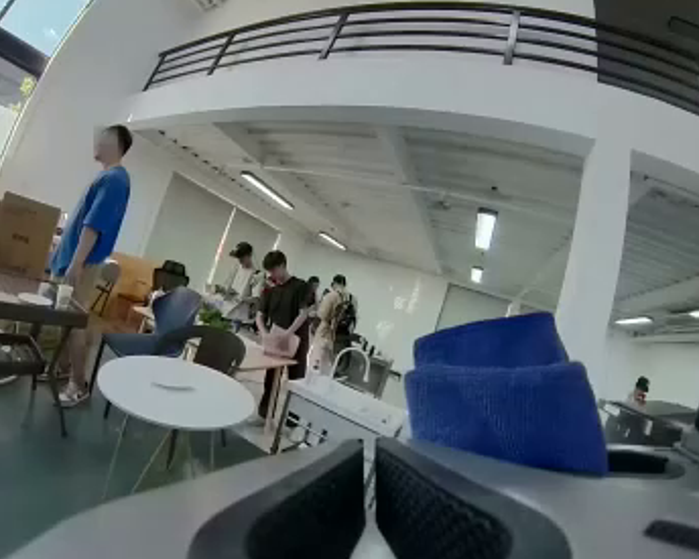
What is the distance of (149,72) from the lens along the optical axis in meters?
3.64

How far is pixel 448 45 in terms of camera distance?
1.99 meters

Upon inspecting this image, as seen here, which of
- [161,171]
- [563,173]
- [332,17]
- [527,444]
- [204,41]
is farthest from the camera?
[161,171]

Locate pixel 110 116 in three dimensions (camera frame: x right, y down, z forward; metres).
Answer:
(-3.311, -2.272, 3.409)

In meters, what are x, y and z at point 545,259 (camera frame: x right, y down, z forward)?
(2.956, -0.334, 4.127)

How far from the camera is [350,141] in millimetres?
2989

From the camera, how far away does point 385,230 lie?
5179mm

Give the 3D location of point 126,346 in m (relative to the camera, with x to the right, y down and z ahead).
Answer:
(-1.345, 0.390, 1.610)

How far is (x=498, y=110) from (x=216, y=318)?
2.36 metres

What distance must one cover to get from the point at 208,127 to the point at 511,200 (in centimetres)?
372.7

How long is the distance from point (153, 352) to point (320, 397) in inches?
39.32

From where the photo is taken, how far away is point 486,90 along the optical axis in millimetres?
1644

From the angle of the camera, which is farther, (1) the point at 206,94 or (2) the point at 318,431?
(1) the point at 206,94

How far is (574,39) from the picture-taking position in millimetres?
1640

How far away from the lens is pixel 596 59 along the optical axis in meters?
1.58

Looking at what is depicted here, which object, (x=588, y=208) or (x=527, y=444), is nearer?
(x=527, y=444)

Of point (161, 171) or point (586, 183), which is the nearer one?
point (586, 183)

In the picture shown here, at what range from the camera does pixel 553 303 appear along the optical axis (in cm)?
454.2

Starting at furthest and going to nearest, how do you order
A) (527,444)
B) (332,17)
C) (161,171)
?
(161,171)
(332,17)
(527,444)

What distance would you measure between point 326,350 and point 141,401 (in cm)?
307.8

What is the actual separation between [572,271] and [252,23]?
3.98 metres

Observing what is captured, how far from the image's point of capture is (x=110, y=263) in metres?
3.48

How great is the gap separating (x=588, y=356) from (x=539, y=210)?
1.99 m
